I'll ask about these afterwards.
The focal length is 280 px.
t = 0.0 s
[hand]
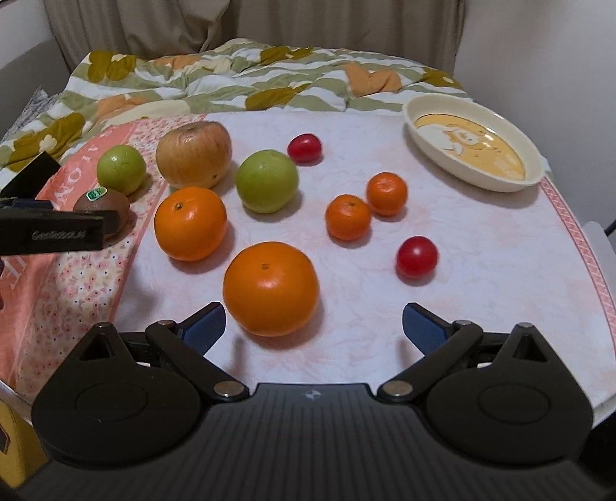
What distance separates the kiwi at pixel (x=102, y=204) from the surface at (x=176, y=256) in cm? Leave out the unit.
9.4
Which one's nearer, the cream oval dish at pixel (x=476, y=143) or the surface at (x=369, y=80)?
cream oval dish at pixel (x=476, y=143)
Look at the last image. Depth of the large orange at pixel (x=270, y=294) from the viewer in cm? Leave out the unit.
14.9
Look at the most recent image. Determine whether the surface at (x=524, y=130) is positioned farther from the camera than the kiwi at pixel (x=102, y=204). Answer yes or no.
yes
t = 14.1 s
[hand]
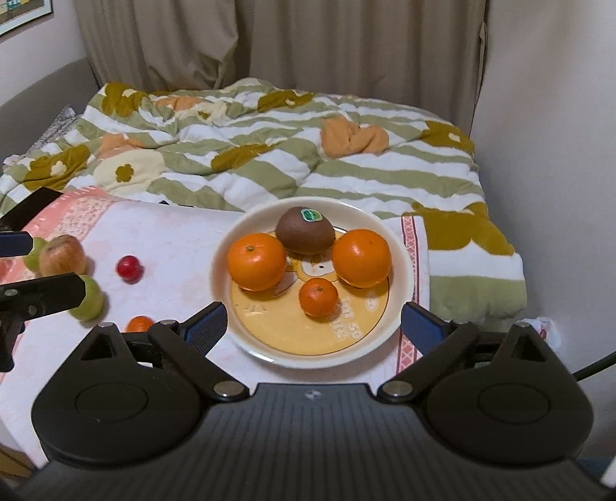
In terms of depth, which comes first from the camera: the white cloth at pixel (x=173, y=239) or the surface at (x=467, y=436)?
surface at (x=467, y=436)
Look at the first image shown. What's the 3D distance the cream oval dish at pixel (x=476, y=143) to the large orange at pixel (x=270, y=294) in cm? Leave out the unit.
33.7
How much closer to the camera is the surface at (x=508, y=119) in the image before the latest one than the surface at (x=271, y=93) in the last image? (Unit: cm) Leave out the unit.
31.0
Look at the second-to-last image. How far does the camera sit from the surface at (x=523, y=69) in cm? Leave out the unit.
66.8
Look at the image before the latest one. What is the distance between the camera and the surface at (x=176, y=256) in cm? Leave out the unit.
19.4
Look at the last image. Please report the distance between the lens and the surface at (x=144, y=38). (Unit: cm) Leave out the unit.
103.0
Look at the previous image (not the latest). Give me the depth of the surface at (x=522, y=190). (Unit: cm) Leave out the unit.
28.1
